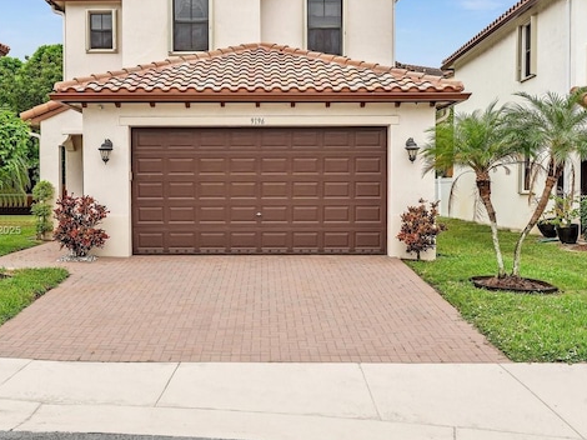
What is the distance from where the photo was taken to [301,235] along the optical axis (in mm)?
14258

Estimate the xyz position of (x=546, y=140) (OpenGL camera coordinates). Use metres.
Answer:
(3.87, 1.21, -10.11)

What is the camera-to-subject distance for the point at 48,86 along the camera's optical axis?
41278 millimetres

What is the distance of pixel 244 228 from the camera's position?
14.3m

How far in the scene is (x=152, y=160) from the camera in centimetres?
1410

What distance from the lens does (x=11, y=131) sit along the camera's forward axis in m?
11.0

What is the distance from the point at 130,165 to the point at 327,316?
7092 millimetres

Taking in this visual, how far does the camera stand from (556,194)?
18.2 meters

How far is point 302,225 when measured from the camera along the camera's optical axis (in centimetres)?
1426

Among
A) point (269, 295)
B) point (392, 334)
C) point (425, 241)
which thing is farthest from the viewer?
point (425, 241)

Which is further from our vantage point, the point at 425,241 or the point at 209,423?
the point at 425,241

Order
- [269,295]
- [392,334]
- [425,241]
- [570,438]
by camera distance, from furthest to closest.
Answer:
[425,241] → [269,295] → [392,334] → [570,438]

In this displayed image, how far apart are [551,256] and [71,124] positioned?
43.8 feet

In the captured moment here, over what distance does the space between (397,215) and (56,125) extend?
10.7m

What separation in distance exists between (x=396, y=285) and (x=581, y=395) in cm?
520

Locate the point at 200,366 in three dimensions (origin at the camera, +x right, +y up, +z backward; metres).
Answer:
(-0.95, -1.49, -6.48)

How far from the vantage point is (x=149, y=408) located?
534 cm

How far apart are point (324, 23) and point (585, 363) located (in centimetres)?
1375

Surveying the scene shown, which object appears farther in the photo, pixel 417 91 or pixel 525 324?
pixel 417 91

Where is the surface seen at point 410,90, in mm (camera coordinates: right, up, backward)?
(2414, 2680, -13564)

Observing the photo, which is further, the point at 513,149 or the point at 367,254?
the point at 367,254

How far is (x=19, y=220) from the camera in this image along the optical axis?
26.1 meters

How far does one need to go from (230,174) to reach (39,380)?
8715mm
